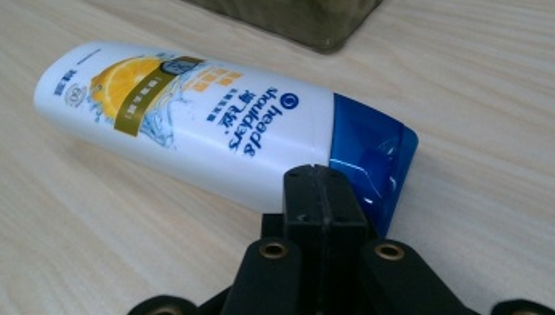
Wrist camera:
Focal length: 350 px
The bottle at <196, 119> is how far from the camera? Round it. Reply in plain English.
The range from the camera to the bottle at <196, 119> is 13 cm.

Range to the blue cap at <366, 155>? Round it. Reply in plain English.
The distance between the lens and the blue cap at <366, 155> is 9 cm.

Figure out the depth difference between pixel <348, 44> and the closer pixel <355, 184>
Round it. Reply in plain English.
Taking pixel <355, 184> as the reference, pixel <348, 44> is farther away by 10 cm.

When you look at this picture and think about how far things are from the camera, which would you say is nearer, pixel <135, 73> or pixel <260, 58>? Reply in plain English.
For pixel <135, 73> versus pixel <260, 58>, closer to the camera is pixel <135, 73>.

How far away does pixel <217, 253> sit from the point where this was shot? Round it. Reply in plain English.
Pixel <217, 253> lies at roughly 14 cm from the camera.

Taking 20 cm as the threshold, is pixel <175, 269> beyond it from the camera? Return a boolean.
false

